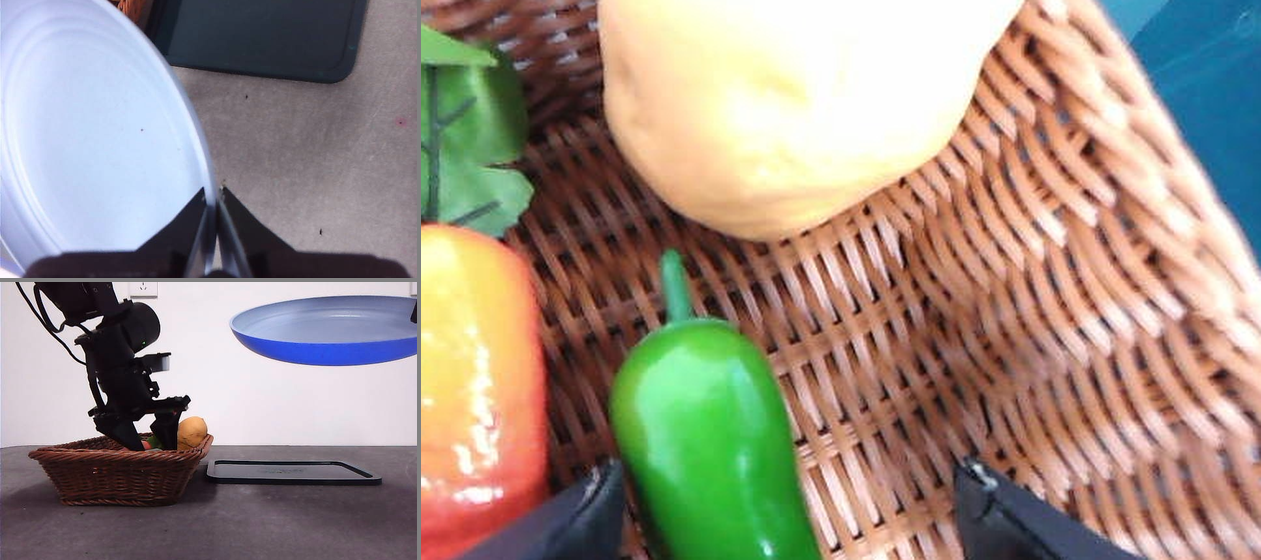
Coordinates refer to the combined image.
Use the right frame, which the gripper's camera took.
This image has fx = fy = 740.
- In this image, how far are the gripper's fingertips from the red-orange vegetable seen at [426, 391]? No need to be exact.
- About 6 cm.
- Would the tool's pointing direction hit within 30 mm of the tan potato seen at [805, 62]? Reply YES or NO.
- NO.
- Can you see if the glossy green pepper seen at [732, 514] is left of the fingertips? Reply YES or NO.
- YES.
